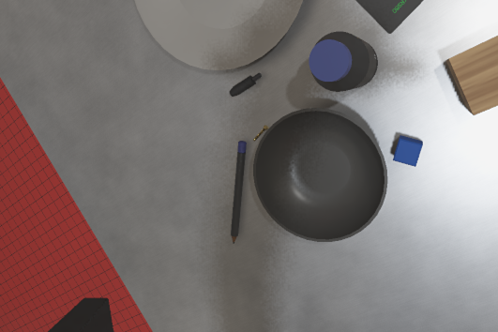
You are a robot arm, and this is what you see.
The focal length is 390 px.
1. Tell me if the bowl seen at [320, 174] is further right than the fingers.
Yep.
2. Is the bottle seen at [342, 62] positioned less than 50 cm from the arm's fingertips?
Yep.
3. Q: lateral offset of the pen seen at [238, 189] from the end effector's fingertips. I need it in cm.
7.5 cm left.
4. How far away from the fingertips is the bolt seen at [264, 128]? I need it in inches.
13.3 in.
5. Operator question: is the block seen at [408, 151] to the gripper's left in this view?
Nope.
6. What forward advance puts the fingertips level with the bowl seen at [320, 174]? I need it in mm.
318 mm.
